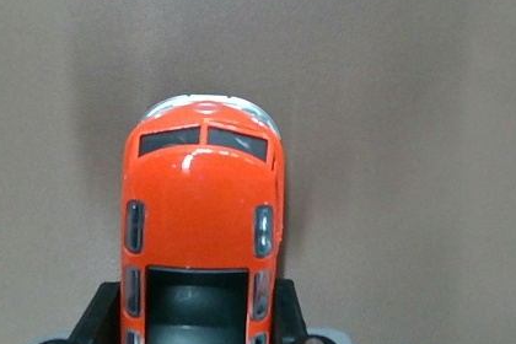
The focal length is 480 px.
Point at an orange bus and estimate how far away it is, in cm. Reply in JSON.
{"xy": [203, 166], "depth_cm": 12.7}
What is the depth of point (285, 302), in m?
0.141
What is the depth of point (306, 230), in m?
0.175
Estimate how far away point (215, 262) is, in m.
0.128
